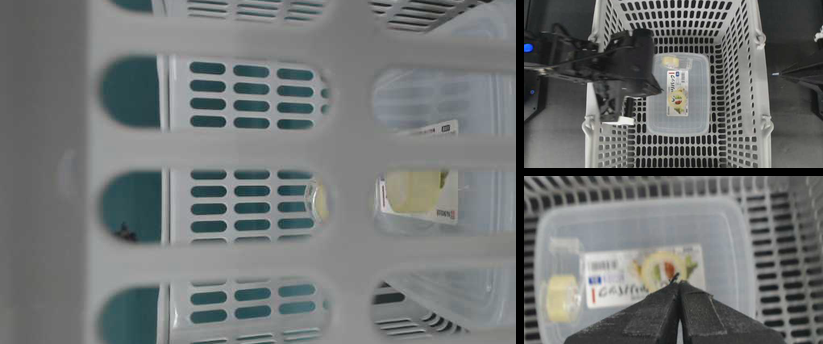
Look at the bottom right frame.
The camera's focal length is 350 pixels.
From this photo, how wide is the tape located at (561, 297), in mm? 31 millimetres
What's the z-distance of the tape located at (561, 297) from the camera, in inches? 11.7 inches
